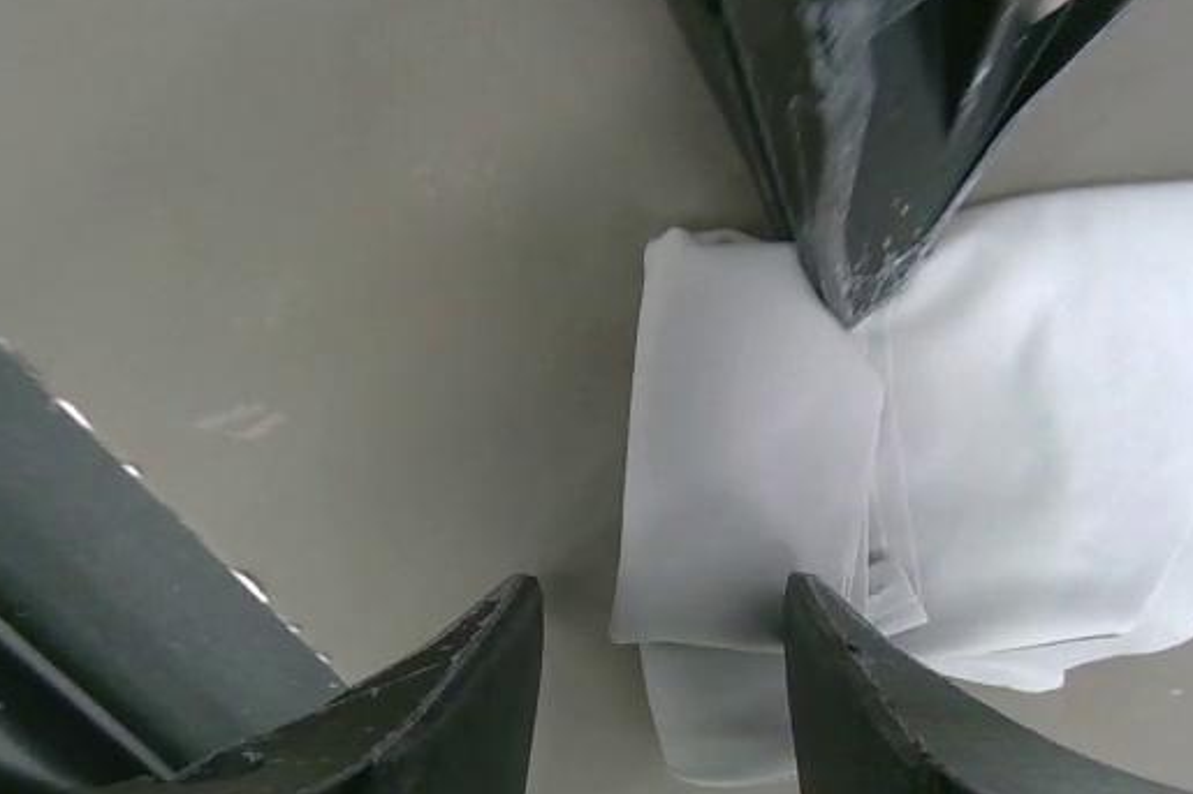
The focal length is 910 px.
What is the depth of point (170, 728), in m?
0.151
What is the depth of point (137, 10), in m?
0.129
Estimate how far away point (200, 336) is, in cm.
13.7
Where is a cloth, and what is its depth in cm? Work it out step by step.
Position in the image: (1136, 401)
Edge pixels: (996, 203), (1047, 689)
Span in pixels = sqrt((1047 - 996)**2 + (689 - 203)**2) = 489 px
Real span ~ 9.2 cm
Distance = focal length * real span / span in pixels = 910 * 9.2 / 489 = 17.1 cm
